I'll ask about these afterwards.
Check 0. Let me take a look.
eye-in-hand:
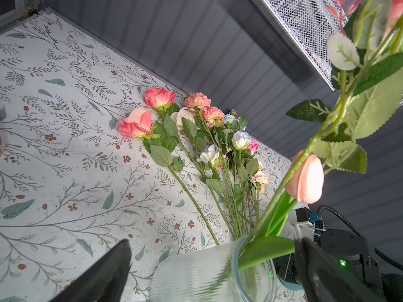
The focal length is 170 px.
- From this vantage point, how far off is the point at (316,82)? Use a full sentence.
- From the viewpoint of this photo, the point at (316,82) is 63.4 cm away.
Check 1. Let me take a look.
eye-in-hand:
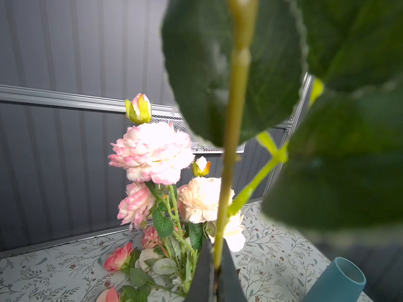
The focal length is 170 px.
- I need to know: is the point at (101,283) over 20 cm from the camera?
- yes
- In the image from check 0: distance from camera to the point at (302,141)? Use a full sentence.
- The range from the camera to the point at (302,141) is 88.1 cm.
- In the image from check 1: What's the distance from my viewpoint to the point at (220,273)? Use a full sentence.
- The point at (220,273) is at a depth of 6.7 cm.
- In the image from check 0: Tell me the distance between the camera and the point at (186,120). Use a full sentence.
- The point at (186,120) sits 47.6 cm from the camera.
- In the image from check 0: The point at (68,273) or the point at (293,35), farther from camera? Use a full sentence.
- Between the point at (68,273) and the point at (293,35), the object deeper in the scene is the point at (293,35).
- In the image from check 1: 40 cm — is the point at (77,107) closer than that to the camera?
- no
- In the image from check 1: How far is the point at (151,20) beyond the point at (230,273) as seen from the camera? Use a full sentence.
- Relative to the point at (230,273), the point at (151,20) is further back by 44.2 cm.
